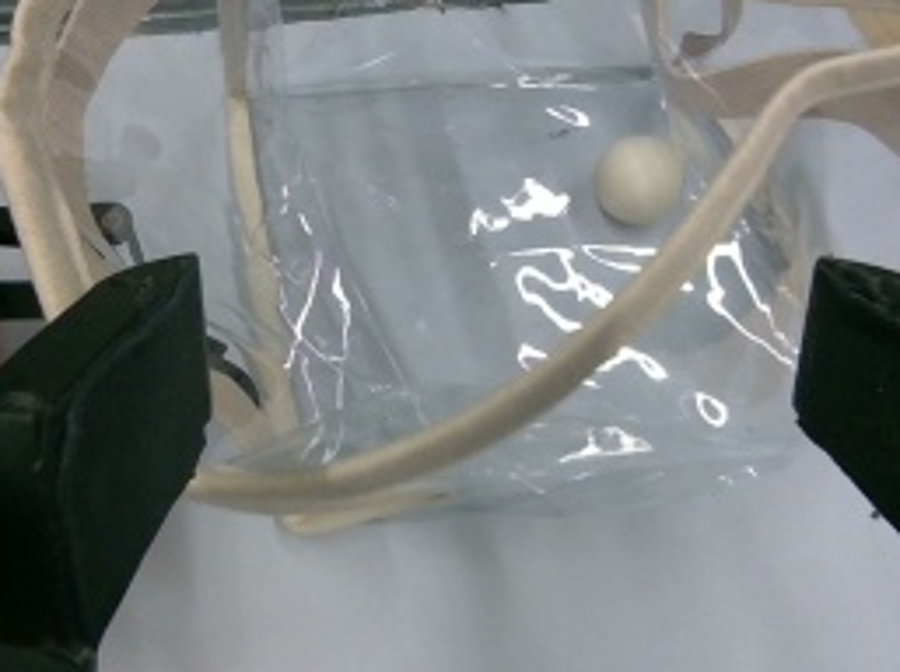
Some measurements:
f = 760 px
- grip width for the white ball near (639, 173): 0.043 metres.
